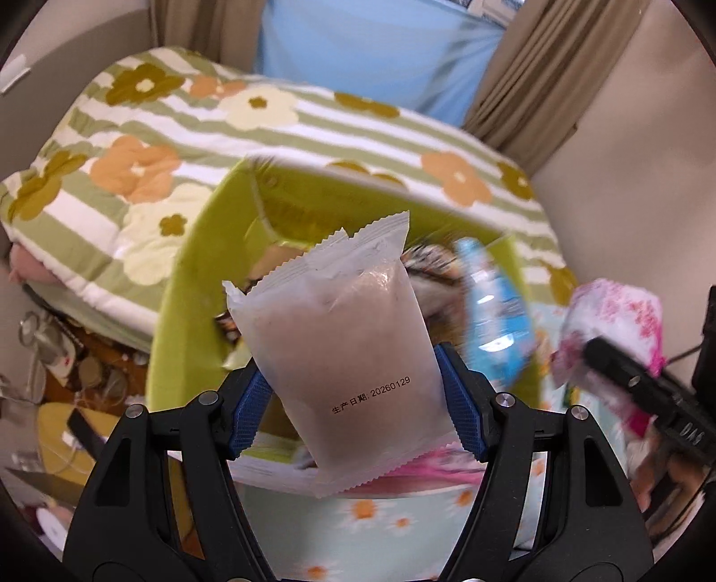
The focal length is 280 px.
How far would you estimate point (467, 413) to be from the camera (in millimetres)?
75

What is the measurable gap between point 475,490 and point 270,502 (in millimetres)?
247

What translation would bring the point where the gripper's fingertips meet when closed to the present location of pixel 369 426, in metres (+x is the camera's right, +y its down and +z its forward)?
(0.005, 0.021, -0.039)

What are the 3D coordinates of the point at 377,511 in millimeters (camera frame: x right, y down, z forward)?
(21, 254, 215)

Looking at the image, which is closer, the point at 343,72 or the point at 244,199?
the point at 244,199

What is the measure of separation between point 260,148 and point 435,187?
543 millimetres

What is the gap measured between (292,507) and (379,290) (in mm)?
260

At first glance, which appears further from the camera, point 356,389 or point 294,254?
point 294,254

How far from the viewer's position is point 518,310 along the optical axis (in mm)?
149

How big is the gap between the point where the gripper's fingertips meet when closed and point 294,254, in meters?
0.22

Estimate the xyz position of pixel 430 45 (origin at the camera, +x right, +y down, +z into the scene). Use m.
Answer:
(0.345, -1.090, 0.945)

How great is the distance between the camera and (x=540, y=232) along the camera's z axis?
0.90m

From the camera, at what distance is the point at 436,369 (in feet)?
0.32

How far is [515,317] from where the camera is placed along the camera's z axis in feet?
0.49

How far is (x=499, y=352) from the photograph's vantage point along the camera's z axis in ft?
0.50

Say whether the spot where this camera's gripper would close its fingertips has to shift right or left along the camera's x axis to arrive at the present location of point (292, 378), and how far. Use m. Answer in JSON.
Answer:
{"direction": "left", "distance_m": 0.022}

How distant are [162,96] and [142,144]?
0.895 feet

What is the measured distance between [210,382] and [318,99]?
3.280ft

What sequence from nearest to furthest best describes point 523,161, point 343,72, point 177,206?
point 177,206 → point 343,72 → point 523,161

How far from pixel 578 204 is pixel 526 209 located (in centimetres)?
34.2

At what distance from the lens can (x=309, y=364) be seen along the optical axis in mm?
89

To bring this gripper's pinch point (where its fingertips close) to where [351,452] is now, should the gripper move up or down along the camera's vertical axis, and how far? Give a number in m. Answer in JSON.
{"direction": "down", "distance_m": 0.035}

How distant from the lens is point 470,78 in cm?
106.6

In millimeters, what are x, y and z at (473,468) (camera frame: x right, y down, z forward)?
(78, 131, 141)

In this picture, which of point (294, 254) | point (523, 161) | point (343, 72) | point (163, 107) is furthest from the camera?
point (523, 161)

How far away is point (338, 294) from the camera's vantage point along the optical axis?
3.62 inches

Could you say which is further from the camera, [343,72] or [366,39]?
[343,72]
